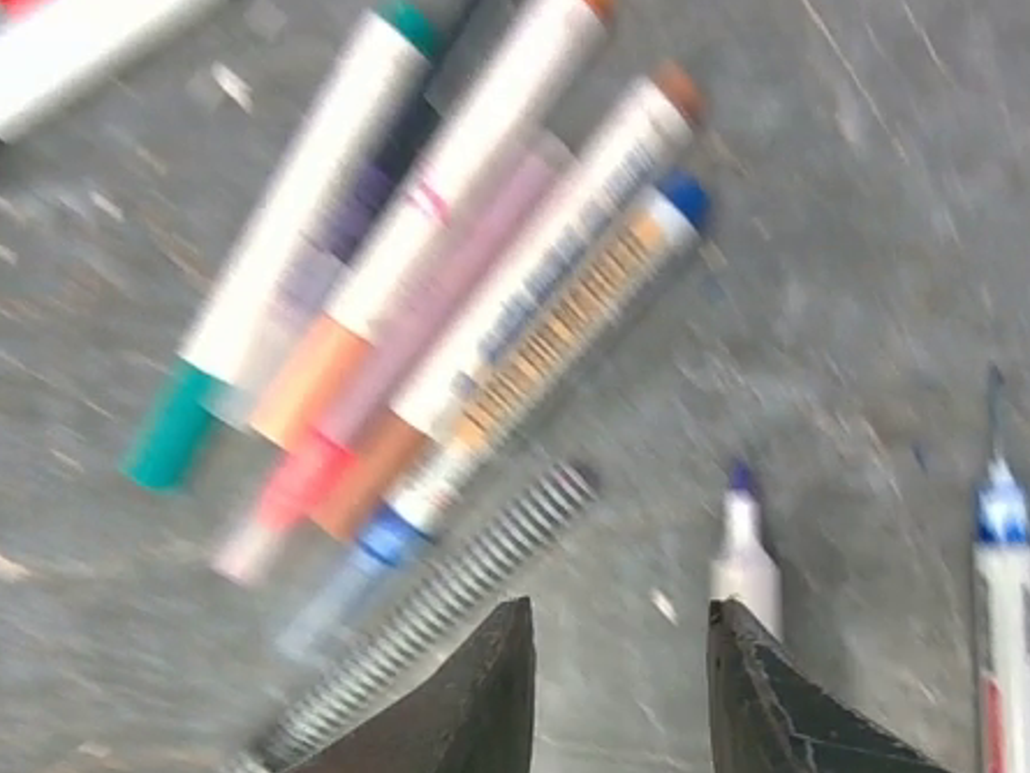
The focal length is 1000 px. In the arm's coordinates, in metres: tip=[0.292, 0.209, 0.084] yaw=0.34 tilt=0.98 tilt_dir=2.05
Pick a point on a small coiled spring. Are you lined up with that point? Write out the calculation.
Small coiled spring: pixel (339, 702)
Where the gripper would land if lowered vertically: (682, 610)
Offset right in the picture ≈ -0.079 m
Offset up in the picture ≈ -0.021 m
Picture right, in the arm's axes = (cos(yaw), sin(yaw)) = (cos(0.34), sin(0.34)) = (0.943, 0.333)
Picture up, in the arm's axes = (-sin(yaw), cos(yaw)) = (-0.333, 0.943)
Move = offset right × picture right + offset up × picture up = -0.079 × (0.943, 0.333) + (-0.021) × (-0.333, 0.943) = (-0.068, -0.046) m
Goal = tip + move = (0.292, 0.209) + (-0.068, -0.046) = (0.224, 0.163) m
Length of the move = √((-0.068)² + (-0.046)²) = 0.082 m
Lined up (within 0.02 m)? 0.082 ≥ 0.02, so no
